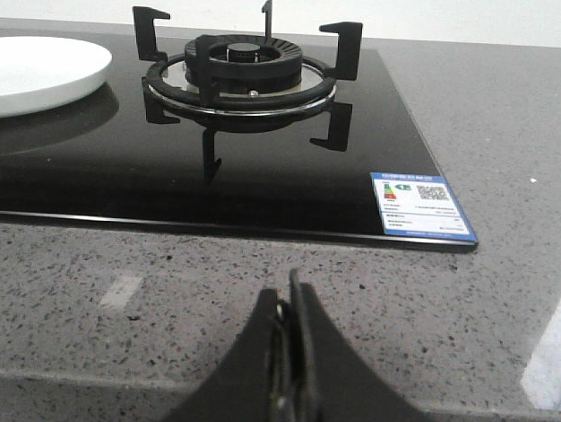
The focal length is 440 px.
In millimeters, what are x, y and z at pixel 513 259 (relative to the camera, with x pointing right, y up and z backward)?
(118, -24, -226)

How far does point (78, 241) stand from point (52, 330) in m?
0.058

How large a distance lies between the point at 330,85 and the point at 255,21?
1.087 ft

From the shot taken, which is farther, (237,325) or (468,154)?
(468,154)

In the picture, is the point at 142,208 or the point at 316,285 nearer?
the point at 316,285

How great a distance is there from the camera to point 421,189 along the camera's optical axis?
0.266 meters

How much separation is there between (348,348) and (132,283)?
5.54 inches

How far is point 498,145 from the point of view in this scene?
0.345 meters

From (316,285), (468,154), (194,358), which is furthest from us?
(468,154)

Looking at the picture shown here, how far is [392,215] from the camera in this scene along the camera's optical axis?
24.2 cm

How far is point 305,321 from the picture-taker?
0.297ft

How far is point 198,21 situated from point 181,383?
622 mm

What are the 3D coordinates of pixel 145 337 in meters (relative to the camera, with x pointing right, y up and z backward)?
(-0.052, -0.049, -0.174)

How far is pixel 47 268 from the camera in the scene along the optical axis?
0.203 metres

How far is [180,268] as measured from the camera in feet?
0.679

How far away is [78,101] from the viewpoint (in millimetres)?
365

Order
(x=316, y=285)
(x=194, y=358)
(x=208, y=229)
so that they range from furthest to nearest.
(x=208, y=229) > (x=316, y=285) > (x=194, y=358)

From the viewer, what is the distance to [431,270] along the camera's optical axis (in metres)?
0.215

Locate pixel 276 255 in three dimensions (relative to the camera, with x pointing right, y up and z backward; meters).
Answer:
(-0.002, -0.022, -0.219)

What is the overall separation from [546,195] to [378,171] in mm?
106

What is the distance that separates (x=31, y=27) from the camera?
2.019 feet

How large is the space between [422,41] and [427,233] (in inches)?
20.06

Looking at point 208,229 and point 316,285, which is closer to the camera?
point 316,285
